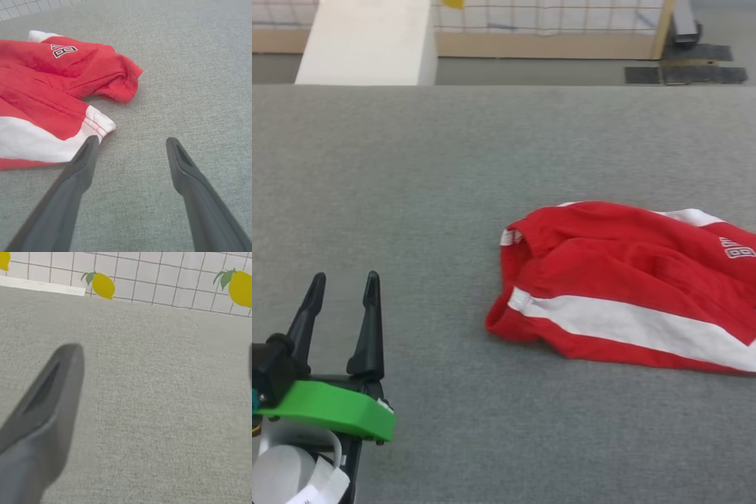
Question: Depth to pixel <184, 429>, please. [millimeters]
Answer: roughly 296mm

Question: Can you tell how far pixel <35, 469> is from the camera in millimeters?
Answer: roughly 79mm

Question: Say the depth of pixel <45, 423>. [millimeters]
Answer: roughly 82mm

